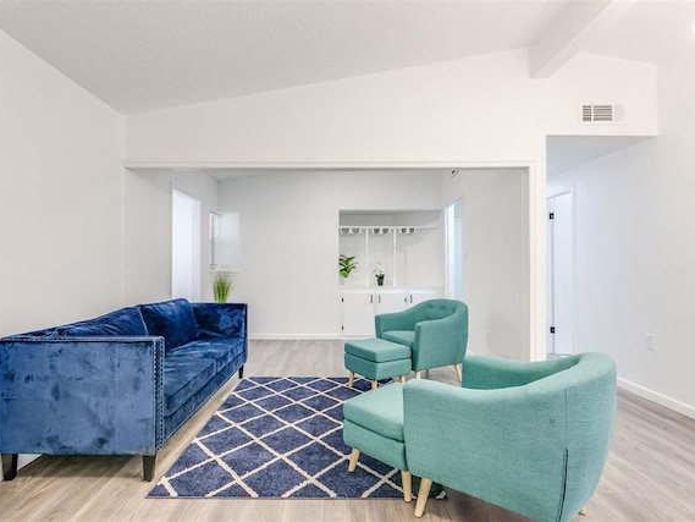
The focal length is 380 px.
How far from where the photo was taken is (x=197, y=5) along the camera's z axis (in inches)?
79.9

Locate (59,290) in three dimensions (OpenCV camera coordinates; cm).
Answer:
(-189, 19, 240)

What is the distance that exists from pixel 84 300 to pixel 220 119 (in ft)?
5.77

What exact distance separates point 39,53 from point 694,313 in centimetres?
480

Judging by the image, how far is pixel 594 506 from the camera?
1.84m

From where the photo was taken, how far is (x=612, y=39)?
2893 millimetres

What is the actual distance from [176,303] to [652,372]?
4201 mm

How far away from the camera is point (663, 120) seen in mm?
3115

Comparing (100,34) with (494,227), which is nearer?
(100,34)

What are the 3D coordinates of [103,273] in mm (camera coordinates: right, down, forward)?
(-1908, 96, 2870)

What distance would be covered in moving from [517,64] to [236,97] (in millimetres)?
2344

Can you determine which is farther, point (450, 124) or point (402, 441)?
point (450, 124)

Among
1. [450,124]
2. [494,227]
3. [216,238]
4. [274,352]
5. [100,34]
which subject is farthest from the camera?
[216,238]

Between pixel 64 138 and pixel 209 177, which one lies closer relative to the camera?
pixel 64 138

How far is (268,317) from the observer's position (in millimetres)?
5823

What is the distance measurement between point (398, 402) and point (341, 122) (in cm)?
225

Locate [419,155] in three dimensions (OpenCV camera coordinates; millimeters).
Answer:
(592, -869, 3138)

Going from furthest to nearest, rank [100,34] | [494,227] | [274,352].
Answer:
[274,352] > [494,227] > [100,34]

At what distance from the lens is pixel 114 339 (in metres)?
1.90

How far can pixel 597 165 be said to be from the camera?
3829 mm

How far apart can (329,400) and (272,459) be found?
0.99 m

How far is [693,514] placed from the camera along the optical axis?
70.6 inches

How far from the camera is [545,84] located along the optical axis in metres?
3.16
